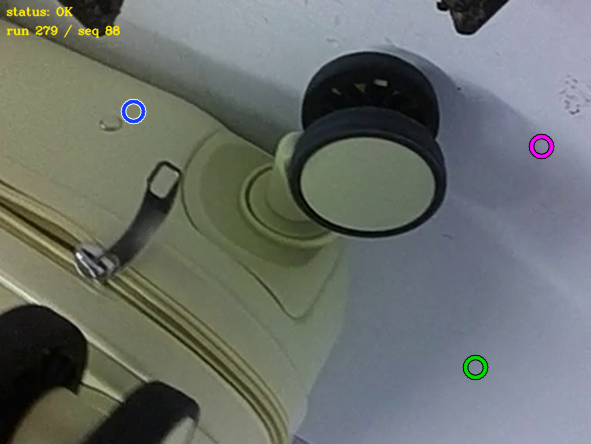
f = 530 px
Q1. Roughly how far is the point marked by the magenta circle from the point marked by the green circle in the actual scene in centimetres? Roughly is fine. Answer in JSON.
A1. {"result_cm": 17}

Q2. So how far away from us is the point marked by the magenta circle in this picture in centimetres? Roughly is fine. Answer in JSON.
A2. {"result_cm": 19}

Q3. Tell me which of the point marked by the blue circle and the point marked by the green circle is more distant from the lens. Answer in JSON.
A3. {"result": "point marked by the green circle"}

